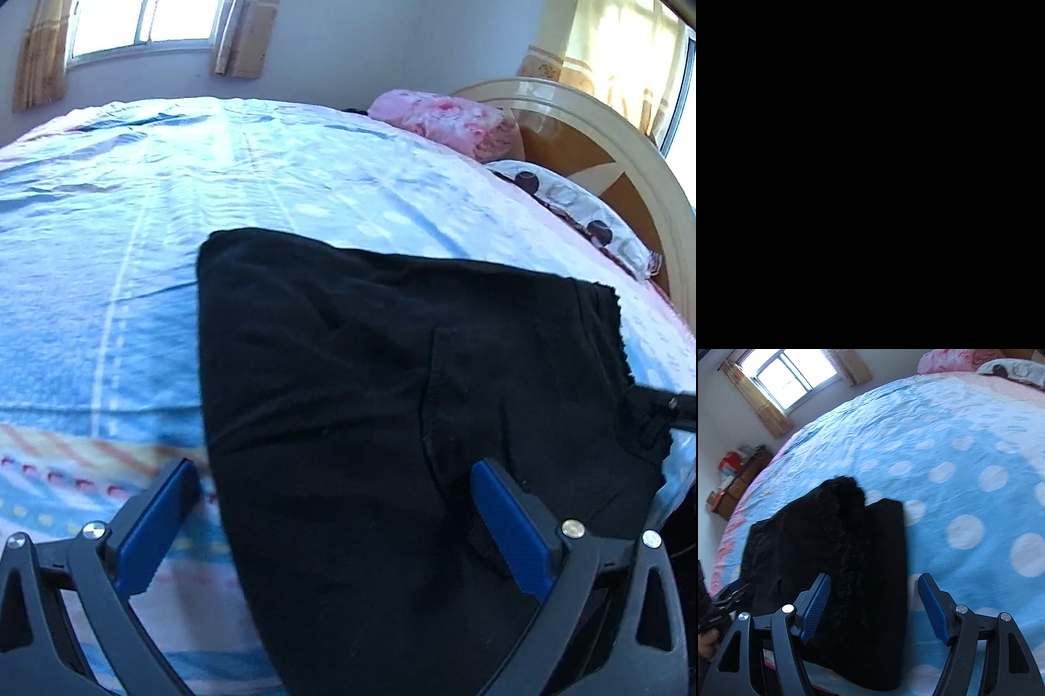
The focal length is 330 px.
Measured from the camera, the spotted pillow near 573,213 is 72.0 cm away.
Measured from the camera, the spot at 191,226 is 21.0 cm away.
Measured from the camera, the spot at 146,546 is 6.1 cm away.
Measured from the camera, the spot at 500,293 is 18.0 cm away.
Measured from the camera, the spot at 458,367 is 14.1 cm away.
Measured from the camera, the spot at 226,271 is 13.1 cm away.
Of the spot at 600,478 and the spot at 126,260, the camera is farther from the spot at 126,260.
